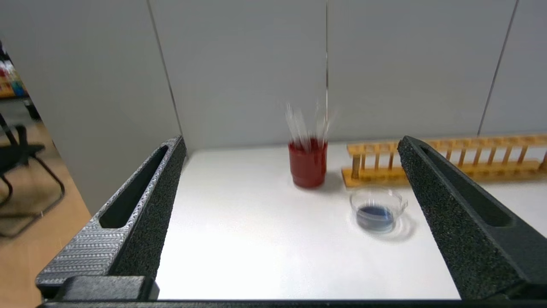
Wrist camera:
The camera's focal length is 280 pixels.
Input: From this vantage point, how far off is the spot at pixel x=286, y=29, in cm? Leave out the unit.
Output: 64.2
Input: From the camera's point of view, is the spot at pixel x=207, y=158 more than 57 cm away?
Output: yes
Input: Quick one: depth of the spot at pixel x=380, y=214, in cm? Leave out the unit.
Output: 48.2
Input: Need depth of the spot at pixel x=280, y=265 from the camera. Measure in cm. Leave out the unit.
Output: 41.3
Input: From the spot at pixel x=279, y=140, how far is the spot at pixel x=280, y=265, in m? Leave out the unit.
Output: 0.425
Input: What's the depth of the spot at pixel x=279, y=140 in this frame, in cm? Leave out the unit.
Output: 78.7
